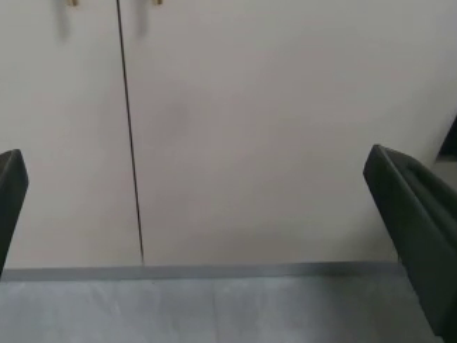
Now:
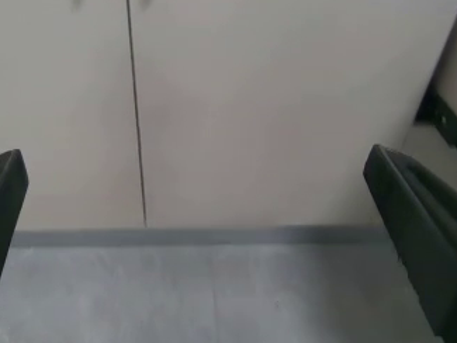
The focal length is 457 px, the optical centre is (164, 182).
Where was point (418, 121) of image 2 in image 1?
[443, 155]
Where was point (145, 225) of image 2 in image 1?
[142, 262]
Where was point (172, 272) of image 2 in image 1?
[172, 309]
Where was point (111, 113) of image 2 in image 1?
[104, 150]
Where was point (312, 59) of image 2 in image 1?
[328, 92]
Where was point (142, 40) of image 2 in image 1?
[137, 73]
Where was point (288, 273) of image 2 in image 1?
[297, 310]
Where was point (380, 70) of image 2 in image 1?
[403, 103]
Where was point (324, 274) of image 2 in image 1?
[335, 312]
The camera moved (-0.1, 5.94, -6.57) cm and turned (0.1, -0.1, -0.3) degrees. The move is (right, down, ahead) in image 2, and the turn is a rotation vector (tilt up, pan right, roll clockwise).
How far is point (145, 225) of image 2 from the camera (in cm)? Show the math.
Same point in image 1: (142, 262)
Lens distortion: small
Corrected for the turn = (142, 262) rotated by (-0.1, 0.1, 0.3) degrees = (142, 263)
Parallax in y = 263 - 225 = 38 px
Pixels from centre = 263 - 182 = 81 px
Depth = (focal length * move down - pixels from centre * move ahead) / parallax = (457 * 5.94 - 81 * (-6.57)) / 38 = (2714.58 - (-532.17)) / 38 = 3246.75 / 38 = 85.4 cm
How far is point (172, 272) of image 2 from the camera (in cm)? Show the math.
Same point in image 1: (172, 309)
Lens distortion: small
Corrected for the turn = (172, 309) rotated by (-0.1, 0.1, 0.3) degrees = (172, 310)
Parallax in y = 310 - 272 = 38 px
Pixels from centre = 310 - 182 = 128 px
Depth = (focal length * move down - pixels from centre * move ahead) / parallax = (457 * 5.94 - 128 * (-6.57)) / 38 = (2714.58 - (-840.96)) / 38 = 3555.54 / 38 = 93.6 cm
